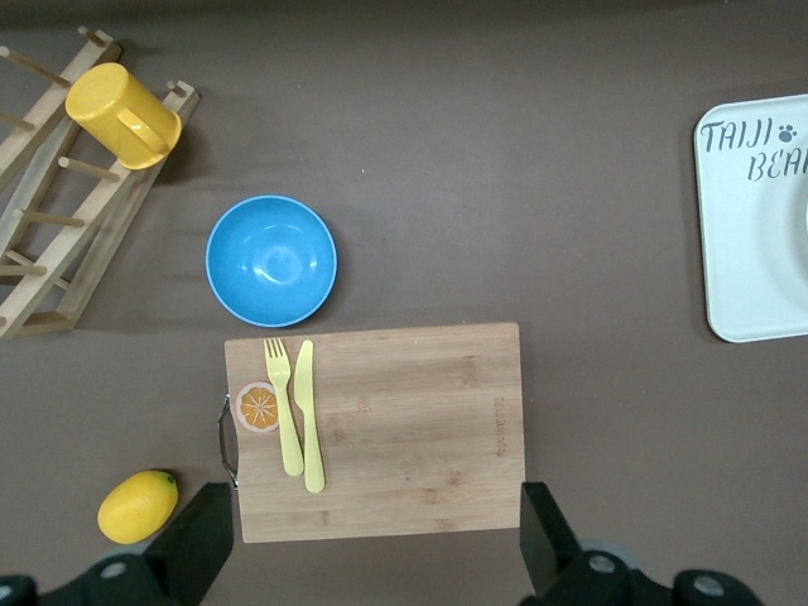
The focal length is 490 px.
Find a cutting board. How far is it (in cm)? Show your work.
Location: (419, 404)
Edges: (237, 440), (522, 424)
Size in the image = √((522 − 237)² + (440 − 424)²) = 285 px
Real size ≈ 32.3 cm
Distance = focal length × real size / size in the image = 490 × 32.3 / 285 = 55.5 cm
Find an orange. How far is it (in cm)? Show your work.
Location: (256, 404)
Edges: (256, 381), (256, 432)
Size in the image = 432 − 381 = 51 px
Real size ≈ 5.8 cm
Distance = focal length × real size / size in the image = 490 × 5.8 / 51 = 55.7 cm
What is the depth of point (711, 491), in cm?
56.7
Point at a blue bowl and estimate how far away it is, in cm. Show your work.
Location: (270, 258)
Edges: (206, 261), (336, 261)
Size in the image = 336 − 206 = 130 px
Real size ≈ 13.3 cm
Distance = focal length × real size / size in the image = 490 × 13.3 / 130 = 50.1 cm
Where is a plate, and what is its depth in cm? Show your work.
Location: (750, 144)
Edges: (751, 101), (751, 340)
Size in the image = 340 − 101 = 239 px
Real size ≈ 26.7 cm
Distance = focal length × real size / size in the image = 490 × 26.7 / 239 = 54.7 cm
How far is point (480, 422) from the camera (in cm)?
55.1
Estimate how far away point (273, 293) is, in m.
0.539
